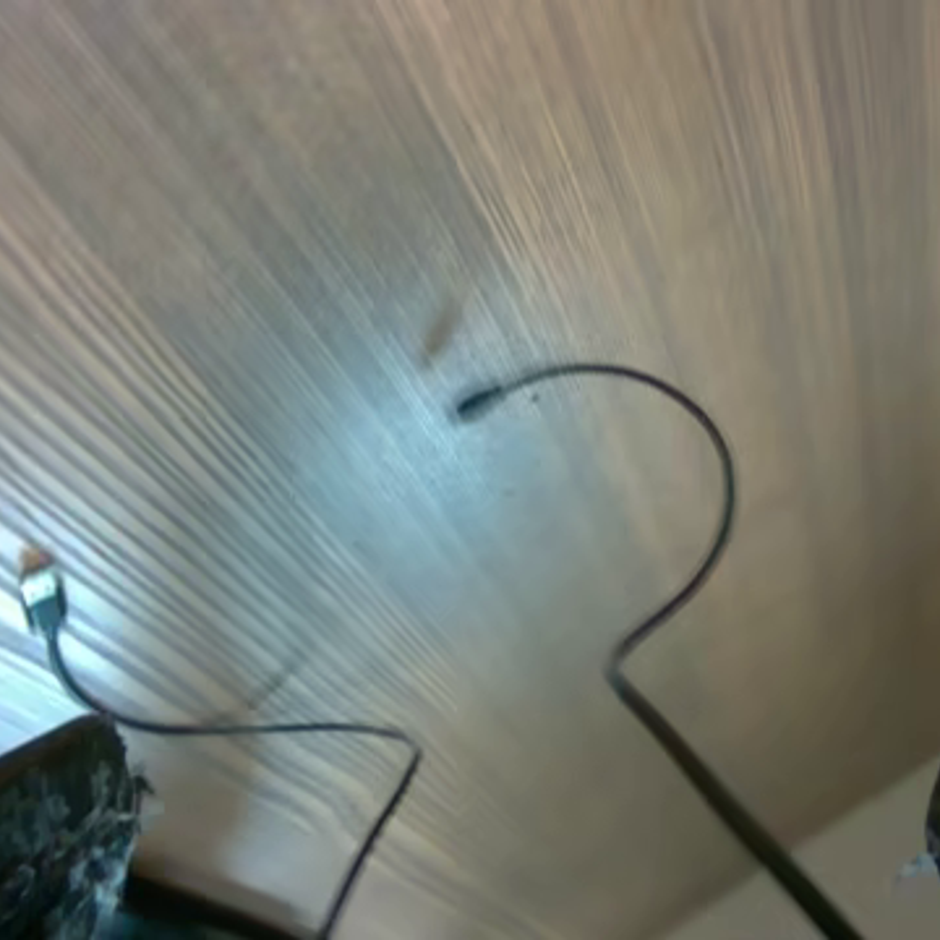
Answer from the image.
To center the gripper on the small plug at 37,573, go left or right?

left

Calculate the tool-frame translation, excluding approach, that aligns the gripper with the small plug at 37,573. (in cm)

left 20.4 cm, down 11.5 cm

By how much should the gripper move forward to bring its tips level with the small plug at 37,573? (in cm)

around 21.6 cm

